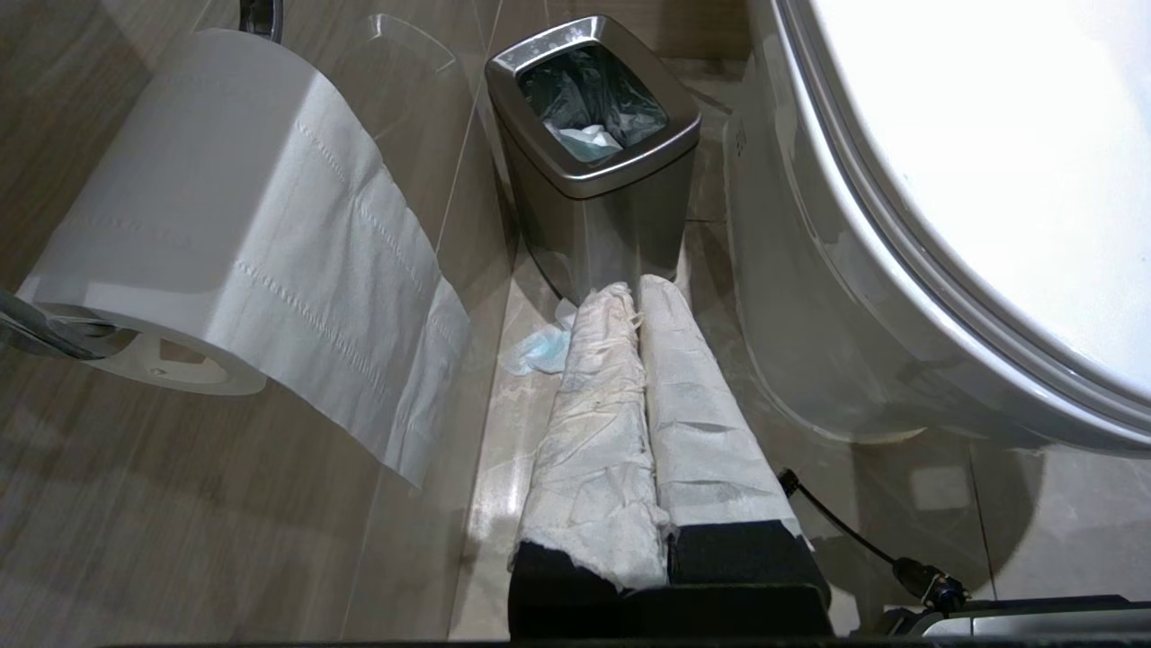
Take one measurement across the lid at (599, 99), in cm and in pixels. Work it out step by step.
Actual span ≈ 18.3 cm
Endpoints: (518, 145), (662, 65)
Apparent span = √((662 − 518)² + (145 − 65)²) = 165 px
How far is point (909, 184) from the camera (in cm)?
34.1
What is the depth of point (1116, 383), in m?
0.304
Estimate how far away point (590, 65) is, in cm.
70.8
